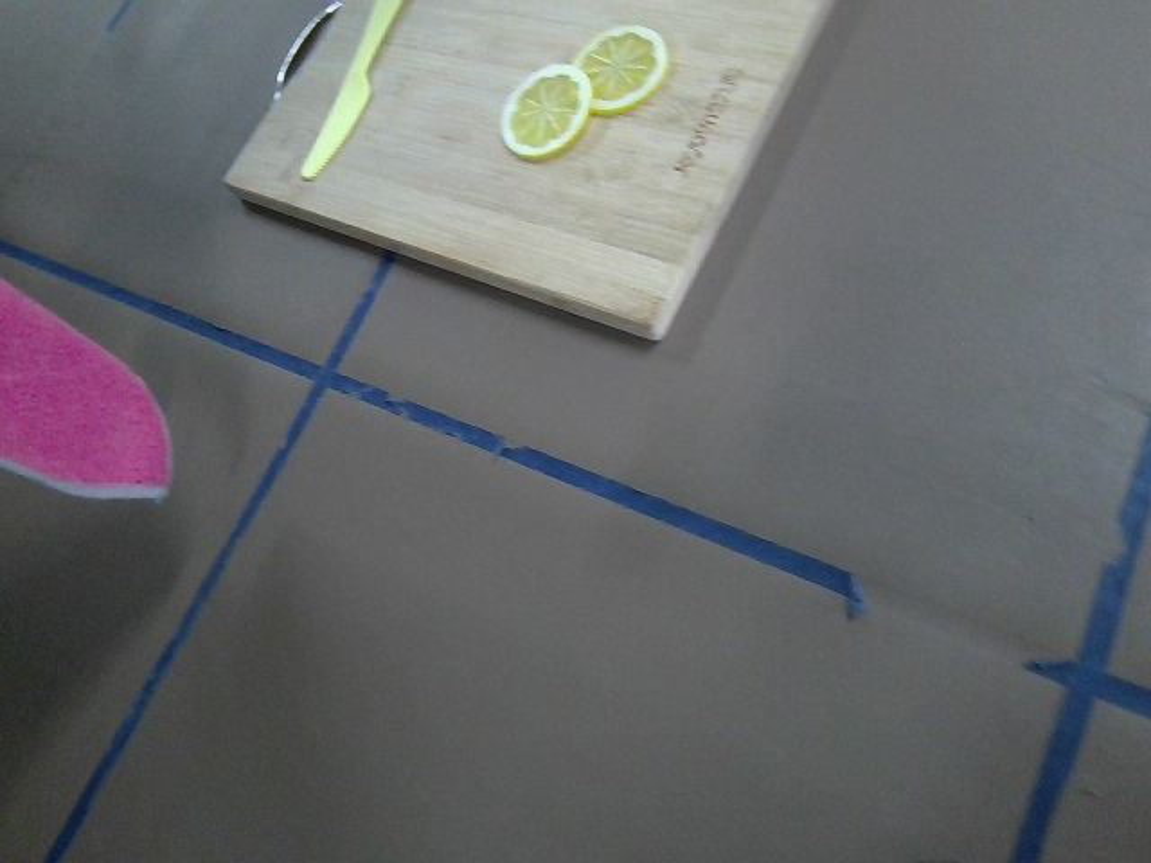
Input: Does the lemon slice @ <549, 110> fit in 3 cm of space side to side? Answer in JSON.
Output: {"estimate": false}
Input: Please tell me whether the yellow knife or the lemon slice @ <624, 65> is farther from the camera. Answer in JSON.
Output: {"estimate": "yellow knife"}
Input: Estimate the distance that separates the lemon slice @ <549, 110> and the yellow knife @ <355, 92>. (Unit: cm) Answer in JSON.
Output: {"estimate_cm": 14.9}
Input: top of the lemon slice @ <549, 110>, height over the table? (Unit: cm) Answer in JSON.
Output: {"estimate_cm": 2.3}
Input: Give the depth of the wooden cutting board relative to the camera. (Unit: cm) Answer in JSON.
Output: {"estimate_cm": 43.3}
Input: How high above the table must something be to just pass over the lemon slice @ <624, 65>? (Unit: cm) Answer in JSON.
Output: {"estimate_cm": 2.0}
